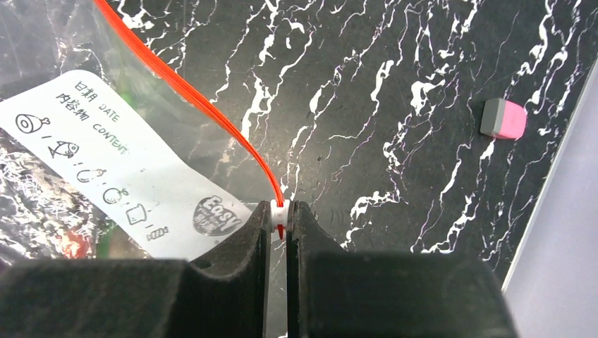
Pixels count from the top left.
Prompt: Where along the depth axis is pixel (190, 61), counting from the camera in centimetres? Just the number.
Response: 28.1

Prompt: Say the depth of pixel (257, 313). Give it in centimetres. Just the number.
Response: 9.4

Prompt: does pixel (58, 72) sit further than 40 centimetres away from the lens
Response: No

Prompt: Depth-wise, which is further back, pixel (132, 66) or pixel (405, 16)?
Response: pixel (405, 16)

Prompt: Give the depth of pixel (229, 63) relative to the camera. Give it in centimetres. Just the number.
Response: 29.2

Prompt: how far apart pixel (190, 61) and pixel (58, 72)
Give it in centimetres. Just the number.
Response: 10.4

